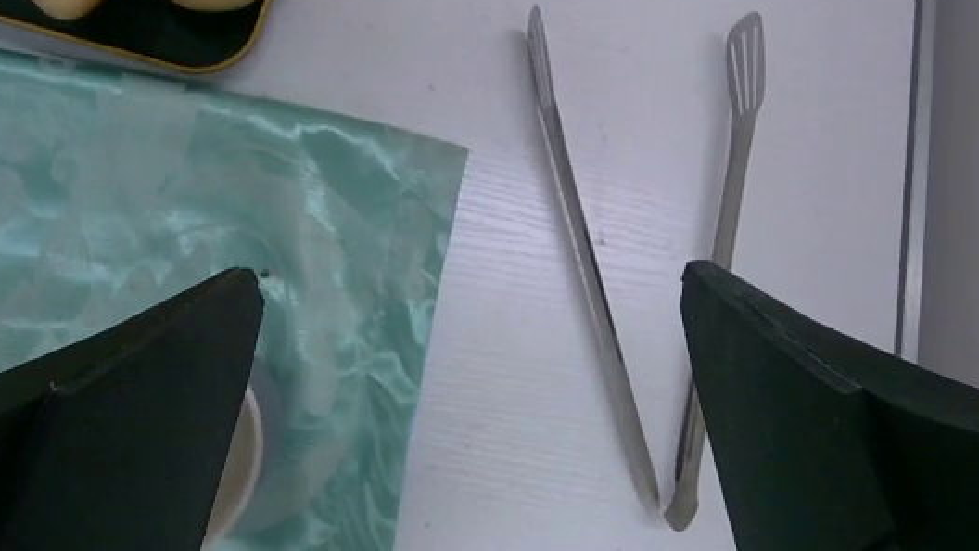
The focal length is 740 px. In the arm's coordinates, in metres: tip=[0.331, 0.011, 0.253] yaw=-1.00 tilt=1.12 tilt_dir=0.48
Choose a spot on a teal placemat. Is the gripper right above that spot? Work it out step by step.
Teal placemat: at (73, 193)
Going straight down, the gripper lands at: (413, 328)
Gap right in the picture ≈ -0.165 m
Gap up in the picture ≈ 0.065 m
Picture right, in the arm's axes = (cos(yaw), sin(yaw)) = (cos(-1.00), sin(-1.00)) = (0.540, -0.841)
Picture up, in the arm's axes = (-sin(yaw), cos(yaw)) = (0.841, 0.540)
Move = gap right × picture right + gap up × picture up = -0.165 × (0.540, -0.841) + 0.065 × (0.841, 0.540) = (-0.034, 0.174) m
Target = tip + move = (0.331, 0.011) + (-0.034, 0.174) = (0.297, 0.185) m
Length of the move = √((-0.034)² + 0.174²) = 0.177 m
Lined up (within 0.02 m)? 0.177 ≥ 0.02, so no
